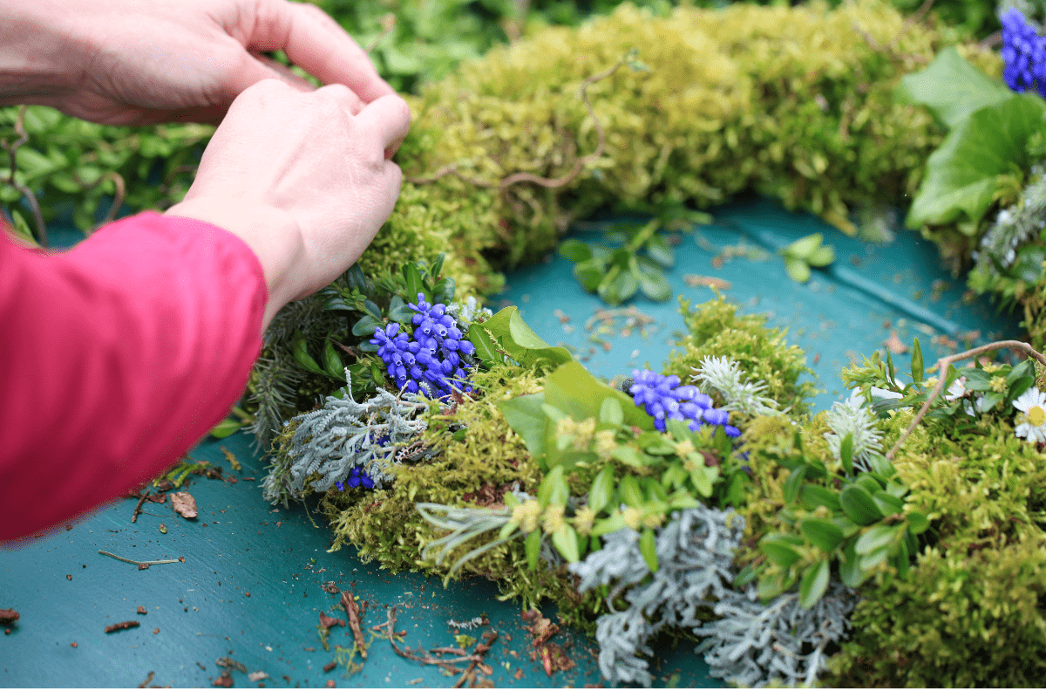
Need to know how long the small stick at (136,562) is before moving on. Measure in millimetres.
34 mm.
